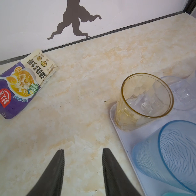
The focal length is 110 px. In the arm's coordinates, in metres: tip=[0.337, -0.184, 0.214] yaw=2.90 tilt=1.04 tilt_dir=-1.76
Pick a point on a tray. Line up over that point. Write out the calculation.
Tray: pixel (124, 136)
Going straight down, the gripper lands at: (88, 164)
Offset right in the picture ≈ 0.096 m
Offset up in the picture ≈ 0.060 m
Picture right, in the arm's axes = (cos(yaw), sin(yaw)) = (cos(2.90), sin(2.90)) = (-0.971, 0.239)
Picture up, in the arm's axes = (-sin(yaw), cos(yaw)) = (-0.239, -0.971)
Move = offset right × picture right + offset up × picture up = 0.096 × (-0.971, 0.239) + 0.060 × (-0.239, -0.971) = (-0.108, -0.035) m
New position = tip + move = (0.337, -0.184) + (-0.108, -0.035) = (0.229, -0.219) m
Length of the move = √((-0.108)² + (-0.035)²) = 0.114 m
Lined up to begin with (within 0.02 m)? 0.114 ≥ 0.02, so no
